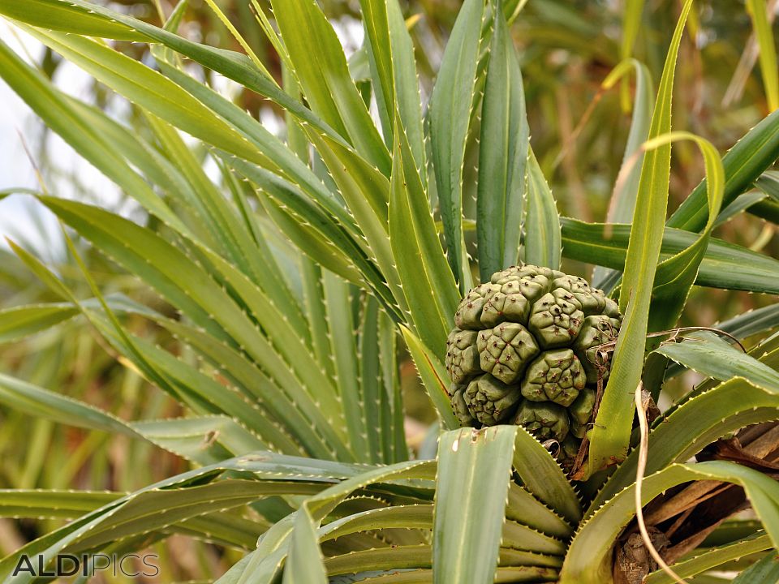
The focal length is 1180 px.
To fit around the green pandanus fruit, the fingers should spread 0.16 m.
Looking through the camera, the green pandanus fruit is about 1.18 m away.
